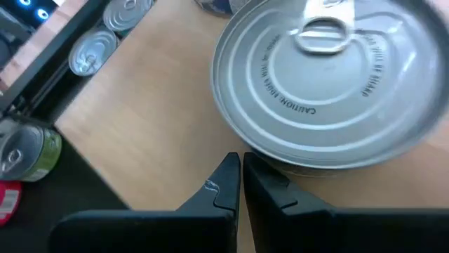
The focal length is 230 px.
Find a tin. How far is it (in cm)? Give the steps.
Position in the image: (95, 45)
Edges: (73, 71), (109, 29)
Size in pixels = √((109 - 73)² + (71 - 29)²) = 55 px
Physical size ≈ 8.4 cm
Distance from the camera = focal length × physical size / size in pixels = 230 × 8.4 / 55 = 35.1 cm
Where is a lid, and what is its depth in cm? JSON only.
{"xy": [330, 78], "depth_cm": 9.4}
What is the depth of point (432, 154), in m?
0.101
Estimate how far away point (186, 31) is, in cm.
15.2
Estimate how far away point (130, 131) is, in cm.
13.8
